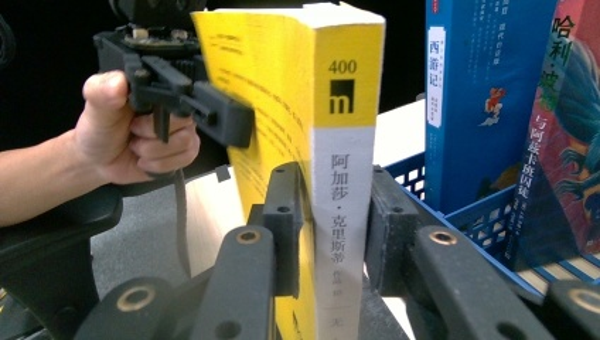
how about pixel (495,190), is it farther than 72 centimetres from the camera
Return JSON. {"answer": false}
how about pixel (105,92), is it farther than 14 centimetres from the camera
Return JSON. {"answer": true}
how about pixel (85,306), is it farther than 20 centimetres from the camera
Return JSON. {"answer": true}
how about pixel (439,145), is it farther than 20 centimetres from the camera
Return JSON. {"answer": true}
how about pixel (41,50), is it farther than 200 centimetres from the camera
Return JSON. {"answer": false}
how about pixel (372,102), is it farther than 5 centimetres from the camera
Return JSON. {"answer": true}
